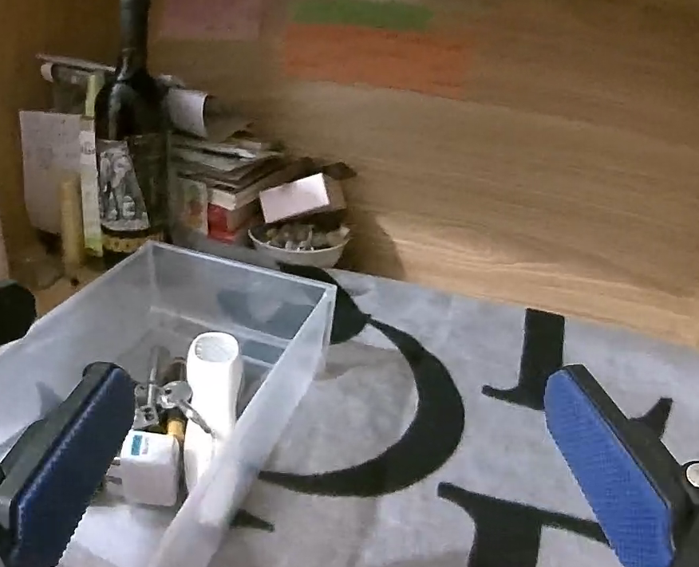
The distance from the camera to the spot at pixel (346, 273) is 0.497m.
In camera coordinates, the spot at pixel (84, 23) has a depth of 0.485m.
From the viewpoint of this photo, the spot at pixel (295, 185) is 0.487m away.
